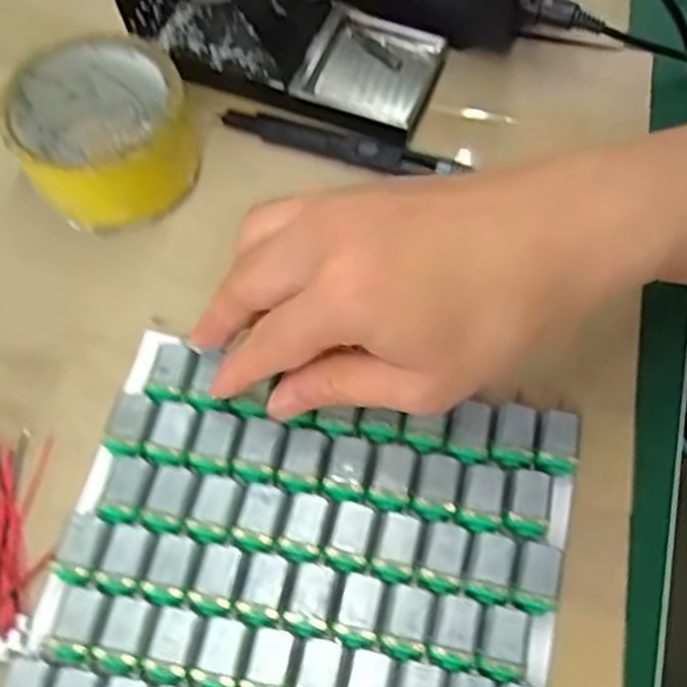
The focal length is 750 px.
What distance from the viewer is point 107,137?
0.417m

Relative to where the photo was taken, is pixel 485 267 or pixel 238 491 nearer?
pixel 485 267

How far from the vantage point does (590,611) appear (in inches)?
12.30

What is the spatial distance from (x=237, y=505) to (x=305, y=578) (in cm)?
4.2

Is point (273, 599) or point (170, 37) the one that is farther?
point (170, 37)

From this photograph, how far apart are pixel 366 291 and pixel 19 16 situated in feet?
1.076

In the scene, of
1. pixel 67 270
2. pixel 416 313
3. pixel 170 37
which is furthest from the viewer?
pixel 170 37

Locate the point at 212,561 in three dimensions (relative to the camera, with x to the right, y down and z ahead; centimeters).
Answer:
(-5.3, 8.9, 30.8)

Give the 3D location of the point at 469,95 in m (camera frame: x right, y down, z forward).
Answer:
(0.071, -0.140, 0.422)

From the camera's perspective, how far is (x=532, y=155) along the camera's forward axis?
0.407 m

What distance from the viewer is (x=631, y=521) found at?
31.9cm

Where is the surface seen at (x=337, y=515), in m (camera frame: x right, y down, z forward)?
(-0.002, 0.072, 0.312)

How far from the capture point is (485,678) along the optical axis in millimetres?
285

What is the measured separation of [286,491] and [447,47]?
0.890 feet

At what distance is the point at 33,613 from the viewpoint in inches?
12.26

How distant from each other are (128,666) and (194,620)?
29 millimetres

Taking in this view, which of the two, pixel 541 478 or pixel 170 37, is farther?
pixel 170 37

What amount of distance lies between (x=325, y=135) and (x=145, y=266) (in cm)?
11.7

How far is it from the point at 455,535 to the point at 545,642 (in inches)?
2.22

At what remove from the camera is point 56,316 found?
14.62 inches

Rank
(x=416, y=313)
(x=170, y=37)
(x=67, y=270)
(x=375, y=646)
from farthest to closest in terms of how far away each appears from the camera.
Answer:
(x=170, y=37), (x=67, y=270), (x=375, y=646), (x=416, y=313)

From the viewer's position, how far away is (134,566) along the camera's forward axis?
30.7cm

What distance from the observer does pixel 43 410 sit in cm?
35.2
